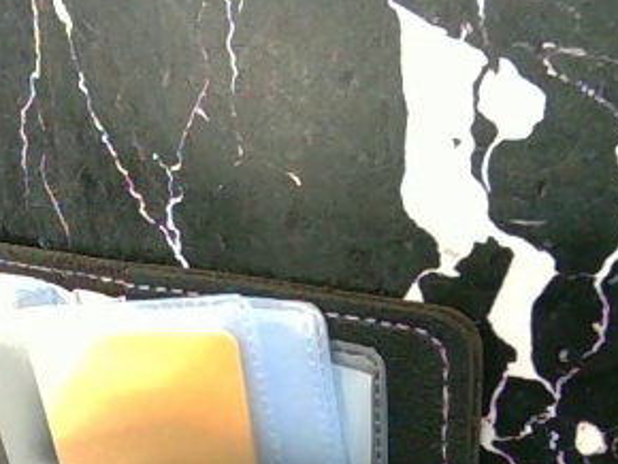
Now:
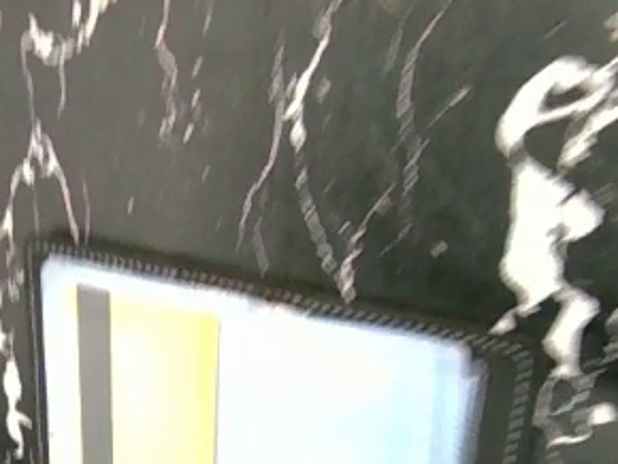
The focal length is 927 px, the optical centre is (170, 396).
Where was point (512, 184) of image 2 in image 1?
[394, 48]
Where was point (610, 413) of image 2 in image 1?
[598, 439]
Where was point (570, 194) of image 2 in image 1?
[491, 61]
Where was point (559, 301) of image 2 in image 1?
[494, 254]
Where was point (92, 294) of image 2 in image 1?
out of view
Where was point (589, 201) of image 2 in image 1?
[527, 69]
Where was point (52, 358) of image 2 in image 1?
out of view
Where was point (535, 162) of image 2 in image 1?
[427, 6]
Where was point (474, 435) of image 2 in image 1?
out of view
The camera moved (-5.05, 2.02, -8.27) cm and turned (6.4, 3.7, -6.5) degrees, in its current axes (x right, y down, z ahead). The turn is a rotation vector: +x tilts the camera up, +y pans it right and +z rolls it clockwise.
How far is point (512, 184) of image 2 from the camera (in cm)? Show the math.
Match in image 1: (394, 48)
Lens distortion: small
Corrected for the turn = (394, 48) rotated by (-6.4, -3.7, 6.5) degrees = (356, 188)
Shift in x = 356 - 512 = -156 px
Pixels from centre = 356 - 170 = 186 px
Depth = (focal length * move right - pixels from centre * move ahead) / shift = (927 * (-5.05) - 186 * (-8.27)) / (-156) = (-4681.35 - (-1538.22)) / (-156) = -3143.13 / (-156) = 20.1 cm
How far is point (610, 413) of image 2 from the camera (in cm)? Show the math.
Match in image 1: (598, 439)
Lens distortion: small
Corrected for the turn = (598, 439) rotated by (-6.4, -3.7, 6.5) degrees = (520, 585)
Shift in y = 585 - 413 = 172 px
Pixels from centre = 585 - 396 = 189 px
Depth = (focal length * move down - pixels from centre * move ahead) / shift = (927 * 2.02 - 189 * (-8.27)) / 172 = (1872.54 - (-1563.03)) / 172 = 3435.57 / 172 = 20.0 cm
